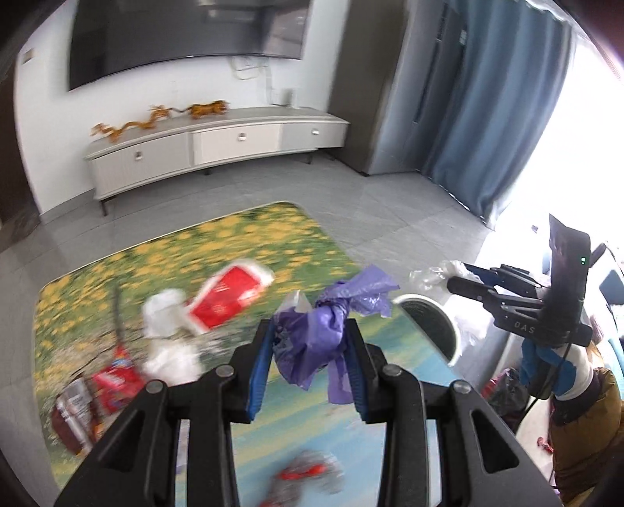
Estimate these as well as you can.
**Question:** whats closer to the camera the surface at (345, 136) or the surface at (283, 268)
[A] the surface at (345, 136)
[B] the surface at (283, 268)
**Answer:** [B] the surface at (283, 268)

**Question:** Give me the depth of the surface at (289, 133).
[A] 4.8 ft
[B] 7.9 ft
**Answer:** [A] 4.8 ft

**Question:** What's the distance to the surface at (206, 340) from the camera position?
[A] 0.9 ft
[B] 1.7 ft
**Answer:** [A] 0.9 ft

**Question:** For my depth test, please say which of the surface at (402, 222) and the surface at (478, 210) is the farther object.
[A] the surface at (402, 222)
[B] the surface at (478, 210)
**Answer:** [B] the surface at (478, 210)

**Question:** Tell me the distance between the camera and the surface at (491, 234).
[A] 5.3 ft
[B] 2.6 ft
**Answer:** [A] 5.3 ft

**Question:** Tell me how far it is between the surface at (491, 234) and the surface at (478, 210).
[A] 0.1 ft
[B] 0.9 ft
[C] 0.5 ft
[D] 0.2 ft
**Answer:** [B] 0.9 ft

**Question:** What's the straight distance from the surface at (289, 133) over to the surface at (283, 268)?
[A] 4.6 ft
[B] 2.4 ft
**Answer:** [A] 4.6 ft

